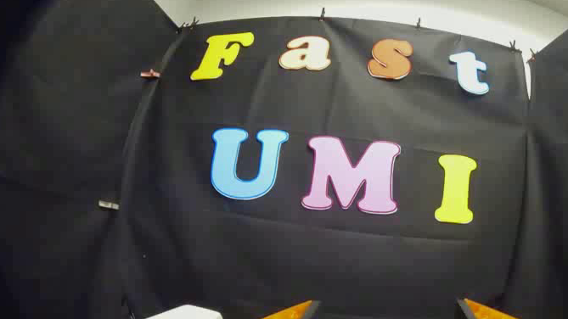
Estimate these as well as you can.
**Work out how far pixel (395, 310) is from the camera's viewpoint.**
83.4 centimetres

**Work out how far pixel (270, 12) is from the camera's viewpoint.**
147.7 centimetres

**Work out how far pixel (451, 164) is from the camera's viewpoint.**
94.0 centimetres

